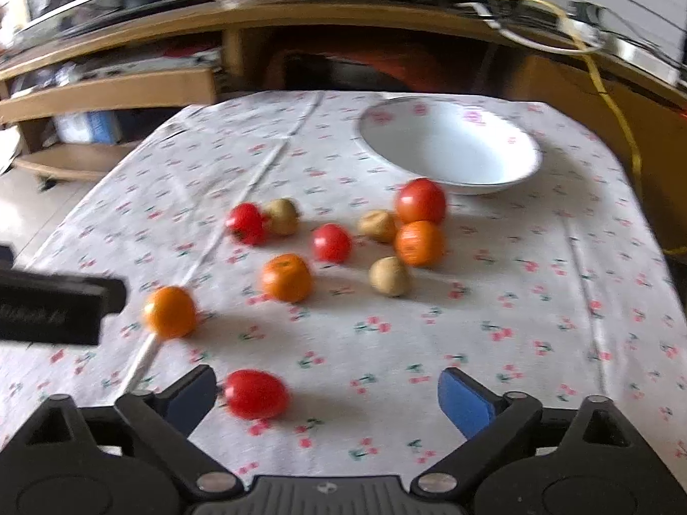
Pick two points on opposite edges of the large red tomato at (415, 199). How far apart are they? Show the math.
True span ≈ 3.7 cm
Endpoints: (396, 199), (446, 201)
Apparent span = √((446 − 396)² + (201 − 199)²) = 50 px
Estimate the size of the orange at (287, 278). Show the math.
True span ≈ 3.2 cm
Endpoints: (262, 289), (309, 270)
Apparent span = √((309 − 262)² + (289 − 270)²) = 51 px
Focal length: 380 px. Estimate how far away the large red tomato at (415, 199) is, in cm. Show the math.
Distance = focal length × true span / apparent span = 380 × 3.7 / 50 = 28.1 cm
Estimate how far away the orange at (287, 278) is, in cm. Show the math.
Distance = focal length × true span / apparent span = 380 × 3.2 / 51 = 23.8 cm
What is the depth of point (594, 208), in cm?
30.4
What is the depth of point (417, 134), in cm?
37.5
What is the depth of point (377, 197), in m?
0.32
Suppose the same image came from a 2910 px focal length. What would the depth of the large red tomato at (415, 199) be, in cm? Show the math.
Distance = focal length × true span / apparent span = 2910 × 3.7 / 50 = 215.3 cm
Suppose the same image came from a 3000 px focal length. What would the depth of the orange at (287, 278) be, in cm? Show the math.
Distance = focal length × true span / apparent span = 3000 × 3.2 / 51 = 188.2 cm
